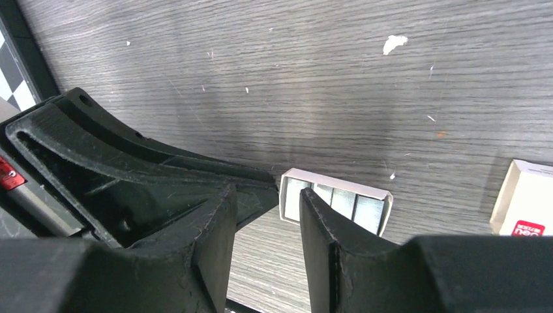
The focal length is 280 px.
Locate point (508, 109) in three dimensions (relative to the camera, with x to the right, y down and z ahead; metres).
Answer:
(0.094, -0.020, 0.111)

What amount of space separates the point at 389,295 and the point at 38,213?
0.132 metres

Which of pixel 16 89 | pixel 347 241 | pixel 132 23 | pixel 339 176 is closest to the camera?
pixel 347 241

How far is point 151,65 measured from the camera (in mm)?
203

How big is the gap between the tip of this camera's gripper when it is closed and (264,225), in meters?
0.052

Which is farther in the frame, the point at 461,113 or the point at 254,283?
the point at 254,283

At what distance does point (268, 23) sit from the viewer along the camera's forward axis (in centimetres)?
15.1

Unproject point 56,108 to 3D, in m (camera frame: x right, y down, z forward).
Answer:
(-0.091, -0.022, 0.117)

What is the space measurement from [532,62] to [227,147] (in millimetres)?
156

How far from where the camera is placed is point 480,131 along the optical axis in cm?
11.8

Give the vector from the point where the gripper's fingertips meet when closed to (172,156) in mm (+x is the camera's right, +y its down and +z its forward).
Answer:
(-52, -20, 5)

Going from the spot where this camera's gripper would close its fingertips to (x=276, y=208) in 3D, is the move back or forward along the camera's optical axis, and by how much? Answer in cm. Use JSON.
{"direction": "forward", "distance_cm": 3.6}

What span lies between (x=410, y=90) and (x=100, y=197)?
0.489 feet

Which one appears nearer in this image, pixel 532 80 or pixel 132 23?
pixel 532 80

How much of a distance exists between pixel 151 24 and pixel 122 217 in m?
0.133

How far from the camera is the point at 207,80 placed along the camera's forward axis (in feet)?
0.597

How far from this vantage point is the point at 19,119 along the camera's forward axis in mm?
101

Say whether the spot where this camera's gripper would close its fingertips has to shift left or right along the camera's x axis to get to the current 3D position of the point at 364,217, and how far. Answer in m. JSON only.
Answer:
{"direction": "right", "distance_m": 0.050}

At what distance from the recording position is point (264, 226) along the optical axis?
0.195 meters

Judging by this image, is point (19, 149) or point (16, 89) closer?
point (19, 149)

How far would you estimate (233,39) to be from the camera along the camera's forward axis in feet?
0.538

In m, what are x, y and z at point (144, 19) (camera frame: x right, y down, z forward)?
(-0.089, -0.097, 0.193)

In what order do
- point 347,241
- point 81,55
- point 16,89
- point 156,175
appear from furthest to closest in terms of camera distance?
point 16,89 > point 81,55 > point 156,175 > point 347,241

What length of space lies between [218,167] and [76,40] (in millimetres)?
190

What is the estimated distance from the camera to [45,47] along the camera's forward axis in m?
0.264

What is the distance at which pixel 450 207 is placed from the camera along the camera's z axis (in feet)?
0.434

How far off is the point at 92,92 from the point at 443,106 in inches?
10.58
